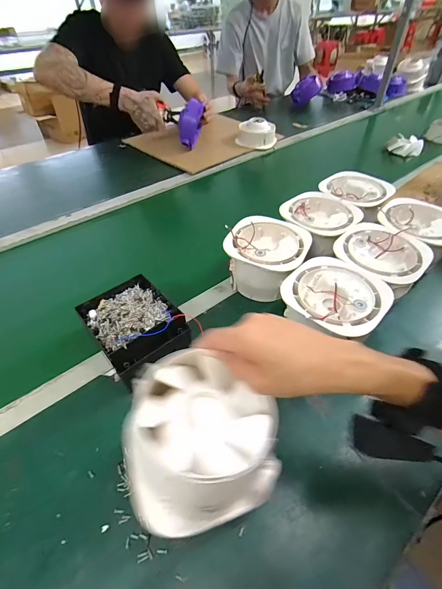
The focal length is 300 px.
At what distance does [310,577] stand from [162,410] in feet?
0.768

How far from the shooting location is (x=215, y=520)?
273 mm

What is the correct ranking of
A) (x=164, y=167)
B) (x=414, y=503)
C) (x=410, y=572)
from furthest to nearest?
1. (x=164, y=167)
2. (x=410, y=572)
3. (x=414, y=503)

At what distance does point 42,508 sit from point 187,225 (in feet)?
3.294

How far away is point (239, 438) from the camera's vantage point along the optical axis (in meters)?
0.251

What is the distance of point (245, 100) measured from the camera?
58.85 inches

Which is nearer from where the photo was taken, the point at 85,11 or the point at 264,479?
the point at 264,479

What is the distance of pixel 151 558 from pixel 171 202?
41.30 inches

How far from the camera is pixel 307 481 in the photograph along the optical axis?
360mm

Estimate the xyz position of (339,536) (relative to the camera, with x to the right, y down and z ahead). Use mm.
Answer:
(127, 260, 324)

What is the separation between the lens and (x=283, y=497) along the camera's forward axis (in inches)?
13.61

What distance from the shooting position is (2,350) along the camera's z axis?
87.2cm

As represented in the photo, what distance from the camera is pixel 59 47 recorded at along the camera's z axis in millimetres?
966

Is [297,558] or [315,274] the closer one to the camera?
[297,558]

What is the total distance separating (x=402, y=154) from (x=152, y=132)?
0.909m

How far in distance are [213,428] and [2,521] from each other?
28.1 centimetres

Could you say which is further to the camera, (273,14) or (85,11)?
(273,14)

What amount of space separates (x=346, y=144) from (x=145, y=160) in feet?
3.707

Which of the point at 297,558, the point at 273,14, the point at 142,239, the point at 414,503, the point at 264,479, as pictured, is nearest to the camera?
the point at 264,479

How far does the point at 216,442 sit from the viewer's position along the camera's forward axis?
0.816ft

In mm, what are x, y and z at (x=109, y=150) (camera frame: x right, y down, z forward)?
(-408, -529, 1105)

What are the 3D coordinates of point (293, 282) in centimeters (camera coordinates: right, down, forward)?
(11.1, -1.8, 46.0)

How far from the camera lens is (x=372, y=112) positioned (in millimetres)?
1467
